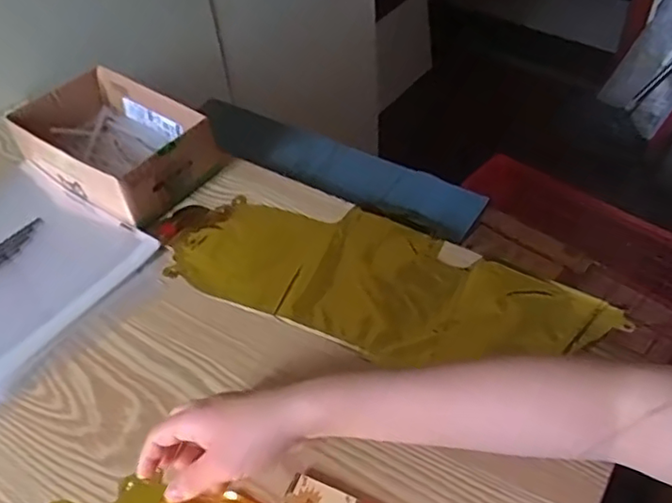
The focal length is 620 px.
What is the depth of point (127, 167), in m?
0.622
